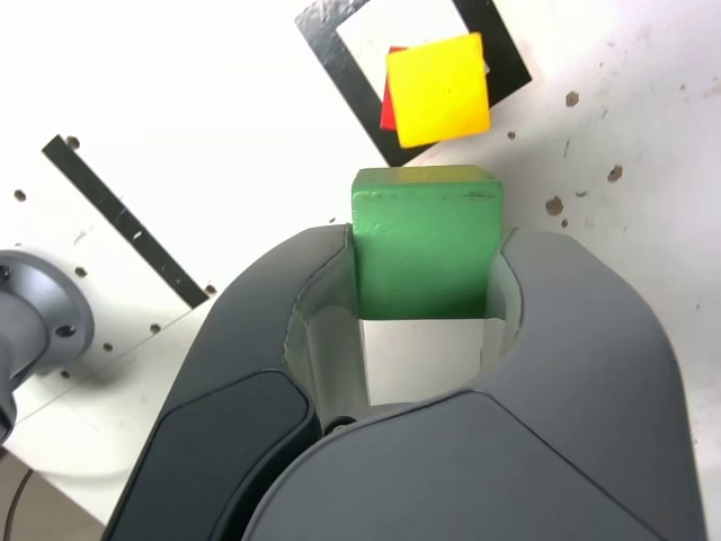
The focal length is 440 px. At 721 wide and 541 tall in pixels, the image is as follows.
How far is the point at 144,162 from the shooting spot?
0.972ft

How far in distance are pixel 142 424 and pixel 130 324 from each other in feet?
0.36

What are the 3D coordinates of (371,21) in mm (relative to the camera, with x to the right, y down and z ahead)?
(8, -142, 249)

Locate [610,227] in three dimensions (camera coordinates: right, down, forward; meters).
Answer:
(0.167, -0.029, 0.288)

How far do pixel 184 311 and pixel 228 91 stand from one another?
0.17 meters

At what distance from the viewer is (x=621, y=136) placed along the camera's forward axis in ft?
0.86

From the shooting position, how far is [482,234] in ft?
0.34

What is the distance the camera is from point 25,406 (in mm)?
407

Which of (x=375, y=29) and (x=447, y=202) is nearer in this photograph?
(x=447, y=202)

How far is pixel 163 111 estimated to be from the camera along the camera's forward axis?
0.28 metres

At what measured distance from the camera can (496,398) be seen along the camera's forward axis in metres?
0.06

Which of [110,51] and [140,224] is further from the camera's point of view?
[140,224]

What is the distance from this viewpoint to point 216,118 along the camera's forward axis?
0.28m

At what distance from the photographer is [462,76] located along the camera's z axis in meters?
0.21

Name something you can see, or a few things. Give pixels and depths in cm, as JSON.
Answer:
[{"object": "green cube", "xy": [426, 240], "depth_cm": 10.6}]

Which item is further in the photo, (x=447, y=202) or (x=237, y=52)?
(x=237, y=52)

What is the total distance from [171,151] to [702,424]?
1.483ft
